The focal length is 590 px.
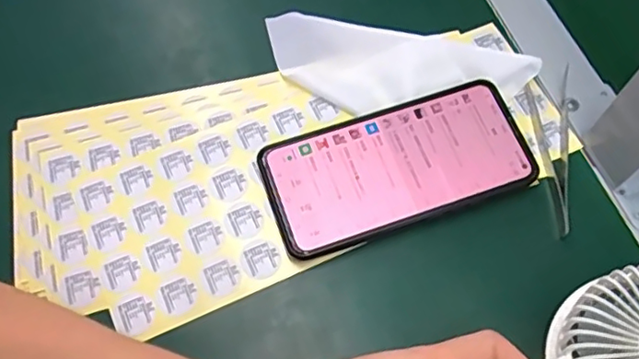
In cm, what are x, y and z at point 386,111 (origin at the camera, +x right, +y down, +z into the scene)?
(4.2, -4.3, 37.4)

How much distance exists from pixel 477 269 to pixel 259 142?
15.7 cm

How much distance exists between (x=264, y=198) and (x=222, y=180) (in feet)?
0.097

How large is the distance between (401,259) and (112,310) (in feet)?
0.558

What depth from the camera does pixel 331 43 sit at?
0.411 meters

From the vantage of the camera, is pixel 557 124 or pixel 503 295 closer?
pixel 503 295

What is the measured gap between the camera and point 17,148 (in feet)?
1.239

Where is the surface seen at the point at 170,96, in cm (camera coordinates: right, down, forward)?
(-10.0, -5.6, 39.7)

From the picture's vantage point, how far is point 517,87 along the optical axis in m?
0.394

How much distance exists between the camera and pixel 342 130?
1.213 feet

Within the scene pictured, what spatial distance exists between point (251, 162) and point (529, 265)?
7.08 inches

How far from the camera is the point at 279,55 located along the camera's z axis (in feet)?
1.353

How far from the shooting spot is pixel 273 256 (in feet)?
1.138

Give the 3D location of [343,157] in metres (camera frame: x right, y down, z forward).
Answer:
(0.015, -0.013, 0.363)

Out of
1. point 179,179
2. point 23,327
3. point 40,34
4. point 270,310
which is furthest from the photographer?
point 40,34

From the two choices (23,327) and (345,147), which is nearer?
(23,327)

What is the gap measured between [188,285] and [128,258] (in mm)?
39

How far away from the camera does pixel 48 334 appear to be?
0.276 meters

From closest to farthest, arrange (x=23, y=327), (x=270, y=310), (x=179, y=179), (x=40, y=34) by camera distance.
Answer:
(x=23, y=327) < (x=270, y=310) < (x=179, y=179) < (x=40, y=34)

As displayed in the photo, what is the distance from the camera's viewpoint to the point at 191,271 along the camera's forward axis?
0.342 metres

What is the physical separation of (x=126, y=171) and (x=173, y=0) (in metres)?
0.148

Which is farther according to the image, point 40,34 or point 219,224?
point 40,34

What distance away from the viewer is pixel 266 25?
1.395 ft
